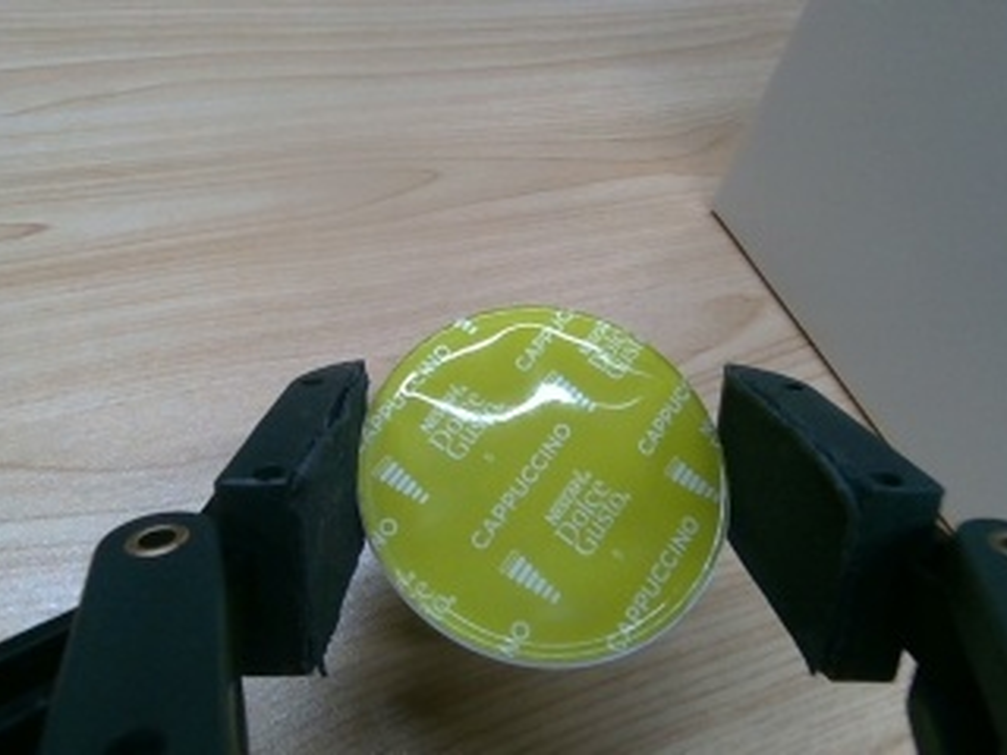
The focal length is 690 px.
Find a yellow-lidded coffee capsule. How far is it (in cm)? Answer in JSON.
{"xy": [542, 479], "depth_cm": 8.2}
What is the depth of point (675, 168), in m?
0.202
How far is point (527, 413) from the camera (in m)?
0.085
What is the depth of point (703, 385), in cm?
15.7
